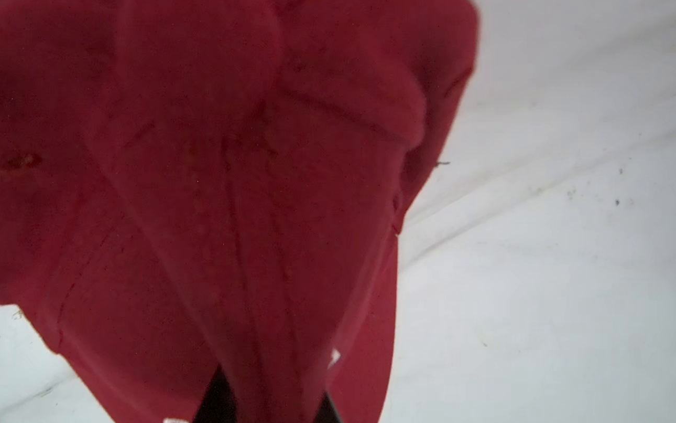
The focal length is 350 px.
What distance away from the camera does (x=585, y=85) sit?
0.769 ft

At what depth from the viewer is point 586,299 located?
0.868 ft

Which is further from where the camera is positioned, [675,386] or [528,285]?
[675,386]

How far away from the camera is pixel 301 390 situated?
70mm

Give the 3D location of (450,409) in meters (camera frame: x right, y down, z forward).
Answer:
(0.066, 0.114, 0.250)

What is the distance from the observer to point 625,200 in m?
0.259

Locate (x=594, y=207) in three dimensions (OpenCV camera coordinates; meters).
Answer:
(0.151, -0.004, 0.253)

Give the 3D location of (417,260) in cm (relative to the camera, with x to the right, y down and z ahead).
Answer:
(4.3, 2.5, 22.3)

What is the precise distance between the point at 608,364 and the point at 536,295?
0.073 meters

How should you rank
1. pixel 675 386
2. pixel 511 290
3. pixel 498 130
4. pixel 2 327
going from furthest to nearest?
pixel 675 386, pixel 511 290, pixel 498 130, pixel 2 327

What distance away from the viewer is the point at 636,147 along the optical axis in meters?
0.253

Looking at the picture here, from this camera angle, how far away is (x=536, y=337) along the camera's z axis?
10.21 inches

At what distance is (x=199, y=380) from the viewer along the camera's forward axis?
3.56 inches

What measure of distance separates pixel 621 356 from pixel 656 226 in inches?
3.20

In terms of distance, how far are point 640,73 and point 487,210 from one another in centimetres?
11.8

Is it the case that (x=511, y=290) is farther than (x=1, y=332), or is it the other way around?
(x=511, y=290)

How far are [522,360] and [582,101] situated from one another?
152 mm

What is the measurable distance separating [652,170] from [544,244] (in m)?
0.080

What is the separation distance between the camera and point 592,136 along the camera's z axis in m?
0.243

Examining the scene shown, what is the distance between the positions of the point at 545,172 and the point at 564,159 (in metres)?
0.014

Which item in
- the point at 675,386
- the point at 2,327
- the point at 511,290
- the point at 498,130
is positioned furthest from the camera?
the point at 675,386

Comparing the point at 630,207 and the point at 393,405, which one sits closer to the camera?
the point at 393,405

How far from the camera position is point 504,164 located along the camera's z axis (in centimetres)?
22.9
